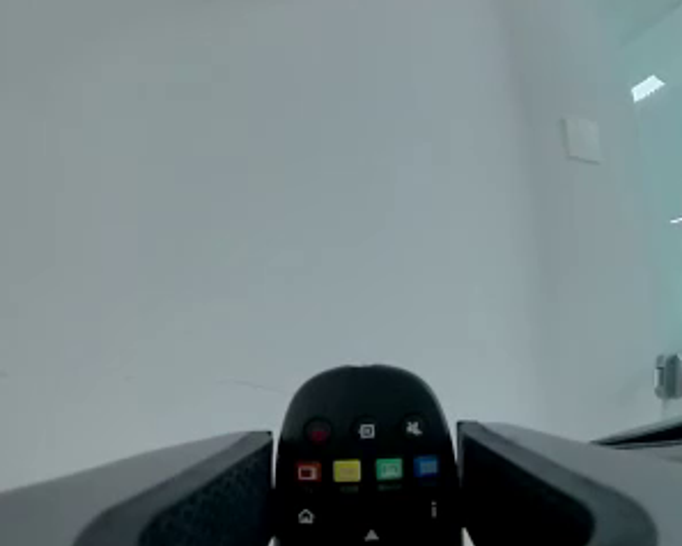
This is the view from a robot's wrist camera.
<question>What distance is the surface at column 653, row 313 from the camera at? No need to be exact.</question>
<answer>I'd say 54 cm.</answer>
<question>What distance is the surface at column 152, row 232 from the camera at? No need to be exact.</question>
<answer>I'd say 47 cm.</answer>
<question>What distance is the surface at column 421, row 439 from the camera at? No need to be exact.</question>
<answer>I'd say 10 cm.</answer>
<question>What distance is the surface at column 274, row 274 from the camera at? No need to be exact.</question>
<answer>I'd say 49 cm.</answer>
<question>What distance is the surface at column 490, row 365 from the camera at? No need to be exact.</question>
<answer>I'd say 51 cm.</answer>
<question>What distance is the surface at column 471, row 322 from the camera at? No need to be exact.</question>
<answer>I'd say 51 cm.</answer>
